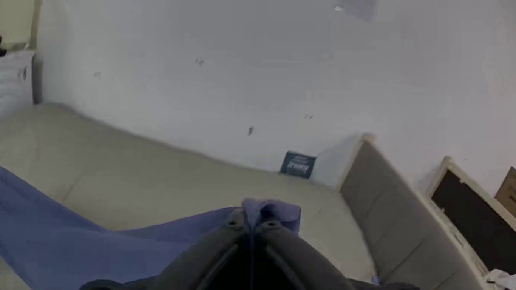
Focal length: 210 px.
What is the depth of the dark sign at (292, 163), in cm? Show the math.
Actual size ≈ 18.5 cm
Edge pixels: (282, 161), (313, 168)
Size in the image = sqrt((313 - 282)^2 + (168 - 161)^2) = 32 px
Distance = focal length * actual size / size in the image = 210 * 18.5 / 32 = 121.4 cm
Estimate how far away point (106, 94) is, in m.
1.07
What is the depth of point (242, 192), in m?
0.91
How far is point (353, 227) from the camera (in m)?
0.78
